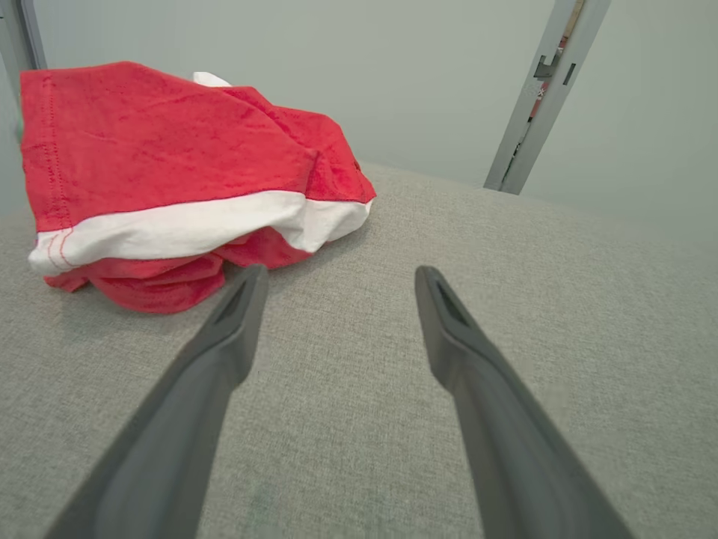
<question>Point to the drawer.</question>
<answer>I can't tell, because I don't see any drawer.</answer>
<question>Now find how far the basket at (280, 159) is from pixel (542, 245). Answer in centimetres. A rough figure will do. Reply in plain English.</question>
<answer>I can't find the basket in this picture.</answer>
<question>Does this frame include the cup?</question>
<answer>nope</answer>
